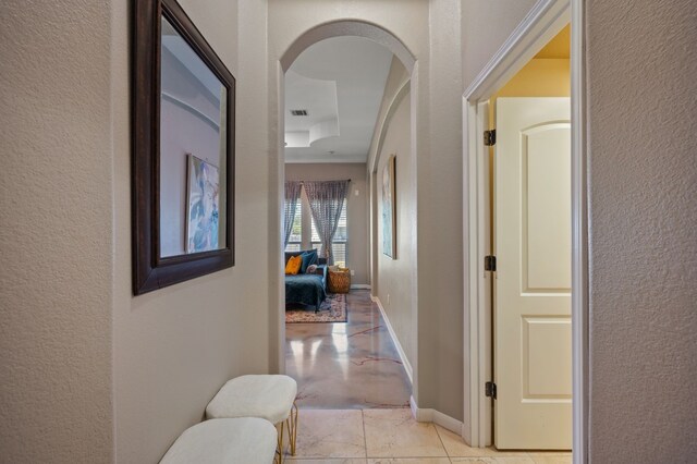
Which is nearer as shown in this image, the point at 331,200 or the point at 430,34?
the point at 430,34

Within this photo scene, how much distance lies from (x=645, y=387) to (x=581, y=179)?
0.55m

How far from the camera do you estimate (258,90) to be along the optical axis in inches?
80.3

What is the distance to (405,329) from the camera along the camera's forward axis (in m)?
3.20

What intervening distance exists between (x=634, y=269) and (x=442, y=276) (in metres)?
1.28

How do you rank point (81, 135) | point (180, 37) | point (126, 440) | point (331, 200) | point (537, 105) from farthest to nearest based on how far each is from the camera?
point (331, 200) → point (537, 105) → point (180, 37) → point (126, 440) → point (81, 135)

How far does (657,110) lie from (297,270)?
5981mm

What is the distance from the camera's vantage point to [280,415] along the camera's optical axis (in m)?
1.48

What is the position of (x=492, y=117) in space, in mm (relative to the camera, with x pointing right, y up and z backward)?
(821, 654, -1912)

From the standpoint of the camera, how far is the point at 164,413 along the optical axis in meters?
1.16

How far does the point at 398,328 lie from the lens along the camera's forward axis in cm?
370

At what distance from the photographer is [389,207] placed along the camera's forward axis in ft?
13.8

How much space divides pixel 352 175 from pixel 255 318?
5974mm

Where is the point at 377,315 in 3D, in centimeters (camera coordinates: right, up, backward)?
(45, -130, -525)

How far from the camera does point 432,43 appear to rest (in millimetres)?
2121

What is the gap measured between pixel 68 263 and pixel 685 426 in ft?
4.57

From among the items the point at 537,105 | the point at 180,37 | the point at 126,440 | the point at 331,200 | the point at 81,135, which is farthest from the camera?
the point at 331,200

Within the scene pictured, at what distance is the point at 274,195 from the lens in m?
2.05

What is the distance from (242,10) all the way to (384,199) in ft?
10.3

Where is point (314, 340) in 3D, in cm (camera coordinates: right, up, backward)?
(-40, -127, -394)

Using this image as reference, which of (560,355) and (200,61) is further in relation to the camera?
(560,355)

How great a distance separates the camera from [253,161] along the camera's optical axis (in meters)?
2.02

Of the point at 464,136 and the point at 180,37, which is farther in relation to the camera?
the point at 464,136
